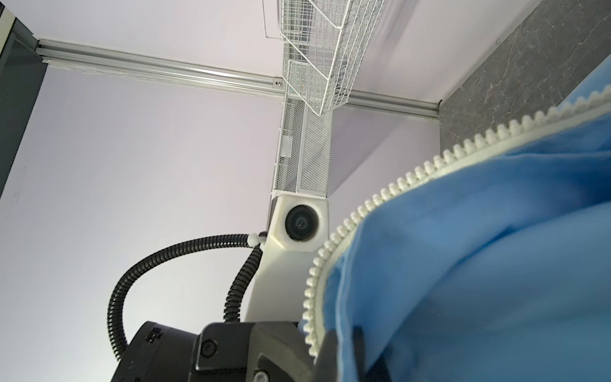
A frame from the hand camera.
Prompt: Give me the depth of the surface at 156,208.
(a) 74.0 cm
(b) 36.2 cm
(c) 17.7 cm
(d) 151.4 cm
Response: a

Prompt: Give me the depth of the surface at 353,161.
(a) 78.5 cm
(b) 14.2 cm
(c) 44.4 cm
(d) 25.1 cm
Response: a

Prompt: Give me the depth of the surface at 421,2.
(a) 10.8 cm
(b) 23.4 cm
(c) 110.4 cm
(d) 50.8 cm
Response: d

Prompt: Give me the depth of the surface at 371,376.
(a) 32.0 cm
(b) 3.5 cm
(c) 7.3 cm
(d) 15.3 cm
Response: c

